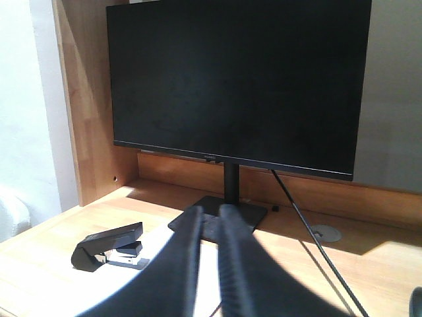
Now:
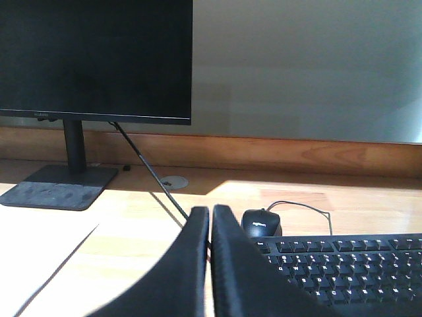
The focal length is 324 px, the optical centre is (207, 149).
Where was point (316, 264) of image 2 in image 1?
out of view
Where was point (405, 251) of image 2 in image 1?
out of view
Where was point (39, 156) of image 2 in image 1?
[200, 186]
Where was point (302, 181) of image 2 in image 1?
out of view
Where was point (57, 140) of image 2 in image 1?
[215, 174]
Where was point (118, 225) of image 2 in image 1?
hidden
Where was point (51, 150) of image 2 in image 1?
[210, 182]
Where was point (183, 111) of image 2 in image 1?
[345, 166]
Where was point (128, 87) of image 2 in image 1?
[288, 138]
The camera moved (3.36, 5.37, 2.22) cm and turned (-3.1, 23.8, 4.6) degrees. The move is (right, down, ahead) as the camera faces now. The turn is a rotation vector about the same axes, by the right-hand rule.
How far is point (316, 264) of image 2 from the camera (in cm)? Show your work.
Match in image 1: out of view, so can't triangulate
Estimated depth ~ 41.3 cm
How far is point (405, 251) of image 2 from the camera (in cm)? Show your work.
Match in image 1: out of view, so can't triangulate
Estimated depth ~ 43.5 cm
